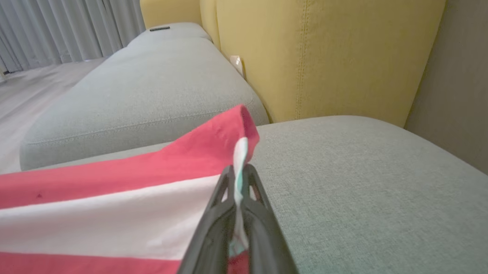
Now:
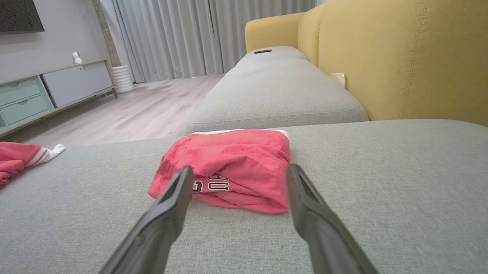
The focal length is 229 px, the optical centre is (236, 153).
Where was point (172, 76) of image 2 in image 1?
[58, 61]
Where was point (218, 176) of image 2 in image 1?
out of view
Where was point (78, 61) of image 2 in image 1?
out of view
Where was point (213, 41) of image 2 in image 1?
[105, 16]
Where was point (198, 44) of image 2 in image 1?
[87, 20]
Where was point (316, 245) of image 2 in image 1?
on the gripper
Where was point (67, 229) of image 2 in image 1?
out of view
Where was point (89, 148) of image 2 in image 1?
out of view
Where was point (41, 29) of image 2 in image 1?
out of view
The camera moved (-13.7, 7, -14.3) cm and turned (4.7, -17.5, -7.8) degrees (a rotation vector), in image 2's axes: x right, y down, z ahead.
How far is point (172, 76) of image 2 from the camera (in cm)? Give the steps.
Match in image 1: (58, 61)
Lens distortion: small
Corrected for the turn = (58, 61) rotated by (-4.7, 17.5, 7.8) degrees = (164, 79)
Disparity in x = 164 − 172 = -8 px, too small to triangulate
Depth by eye ≈ 395.7 cm
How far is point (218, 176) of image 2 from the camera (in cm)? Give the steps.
Match in image 1: out of view, so can't triangulate
Depth by eye ≈ 25.9 cm
